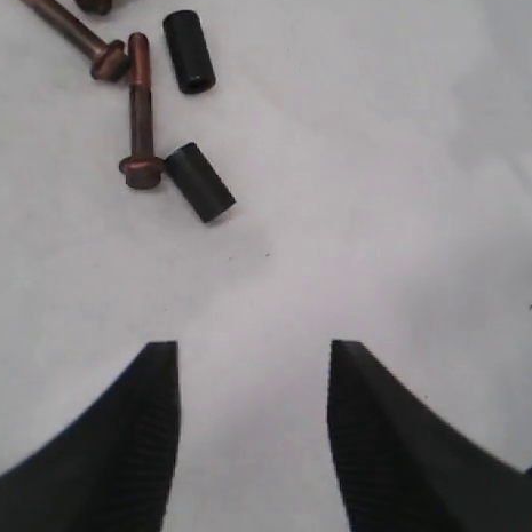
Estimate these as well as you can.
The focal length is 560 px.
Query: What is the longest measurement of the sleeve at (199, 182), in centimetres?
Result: It's about 3.5 centimetres long.
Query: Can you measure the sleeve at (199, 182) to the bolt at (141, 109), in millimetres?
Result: That's roughly 44 millimetres.
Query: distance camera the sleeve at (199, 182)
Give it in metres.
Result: I'd estimate 0.257 metres.
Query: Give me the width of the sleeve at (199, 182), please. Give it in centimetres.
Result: I'd say 1.8 centimetres.
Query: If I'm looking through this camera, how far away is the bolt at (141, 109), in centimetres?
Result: Depth: 26.2 centimetres.
